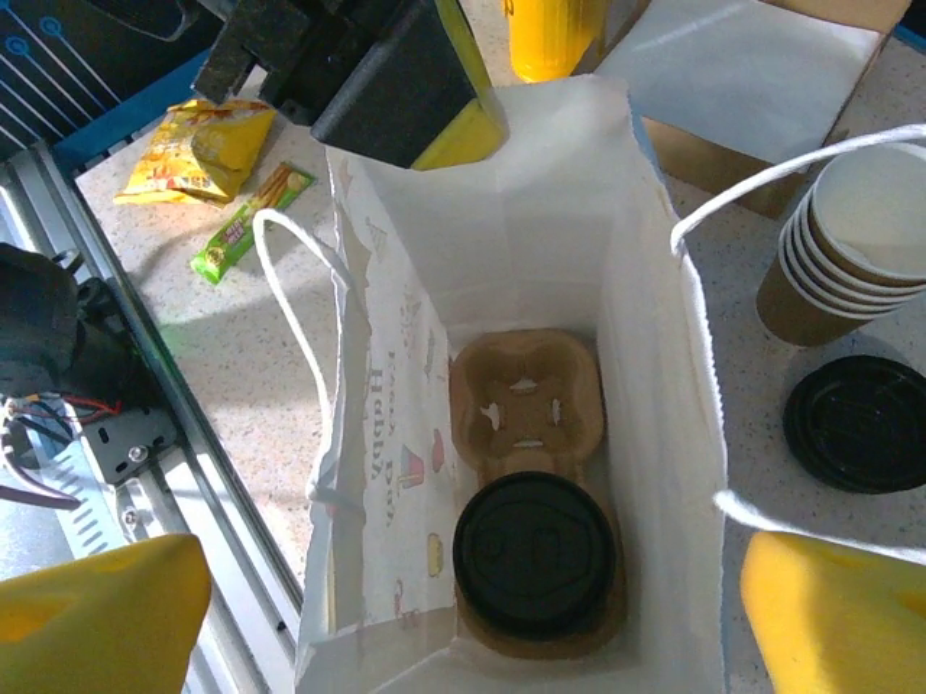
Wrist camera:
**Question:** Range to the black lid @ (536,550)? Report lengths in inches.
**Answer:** 11.8 in

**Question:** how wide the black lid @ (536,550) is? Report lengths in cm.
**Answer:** 8.6 cm

